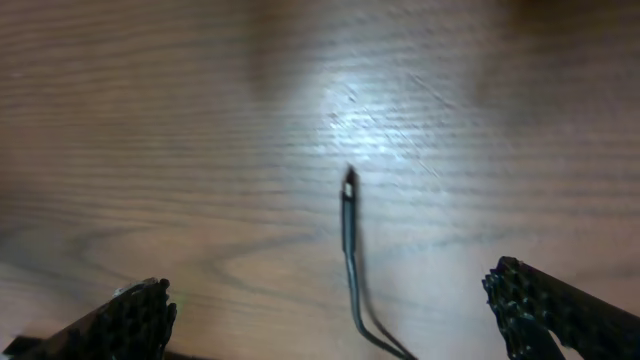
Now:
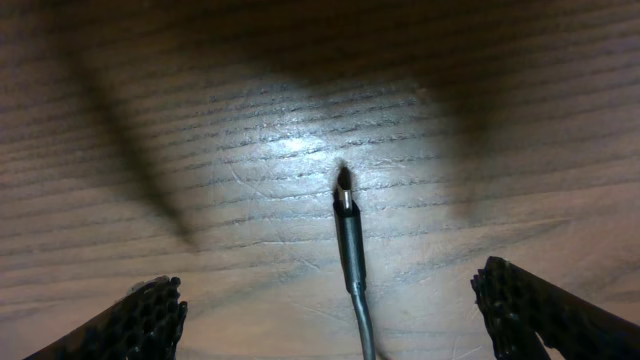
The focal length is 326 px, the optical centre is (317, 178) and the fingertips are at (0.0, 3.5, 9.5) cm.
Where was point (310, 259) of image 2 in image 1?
[324, 227]
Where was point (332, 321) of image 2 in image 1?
[335, 277]
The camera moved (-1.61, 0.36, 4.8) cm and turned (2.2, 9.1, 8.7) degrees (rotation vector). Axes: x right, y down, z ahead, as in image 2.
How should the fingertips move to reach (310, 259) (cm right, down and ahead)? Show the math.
In image 1: (324, 227)
Lens distortion: small
Corrected for the turn = (324, 227) rotated by (-2.2, -9.1, -8.7) degrees = (280, 243)
Disparity in x = 280 - 310 = -30 px
Pixels from centre = 280 - 317 = -37 px
Depth = (focal length * move right - pixels from centre * move ahead) / disparity = (326 * (-1.61) - (-37) * 4.8) / (-30) = (-524.86 - (-177.6)) / (-30) = -347.26 / (-30) = 11.6 cm
Right of the camera = (x - centre x) * depth / focal length = (310 - 317) * 11.6 / 326 = -0.2 cm
Down from the camera = (y - centre y) * depth / focal length = (259 - 178) * 11.6 / 326 = 2.9 cm
From the fingertips = (right, down, depth) - fingertips = (-0.2, 2.9, 11.6) - (0.0, 3.5, 9.5) = (-0.2, -0.6, 2.1) cm
If I closed now, would that point be between the fingertips? no
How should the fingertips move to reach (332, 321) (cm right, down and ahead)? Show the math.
In image 1: (335, 277)
Lens distortion: small
Corrected for the turn = (335, 277) rotated by (-2.2, -9.1, -8.7) degrees = (299, 291)
Disparity in x = 299 - 332 = -33 px
Pixels from centre = 299 - 317 = -18 px
Depth = (focal length * move right - pixels from centre * move ahead) / disparity = (326 * (-1.61) - (-18) * 4.8) / (-33) = (-524.86 - (-86.4)) / (-33) = -438.46 / (-33) = 13.3 cm
Right of the camera = (x - centre x) * depth / focal length = (332 - 317) * 13.3 / 326 = 0.6 cm
Down from the camera = (y - centre y) * depth / focal length = (321 - 178) * 13.3 / 326 = 5.8 cm
From the fingertips = (right, down, depth) - fingertips = (0.6, 5.8, 13.3) - (0.0, 3.5, 9.5) = (0.6, 2.3, 3.8) cm
If I closed now, would that point be between the fingertips? no
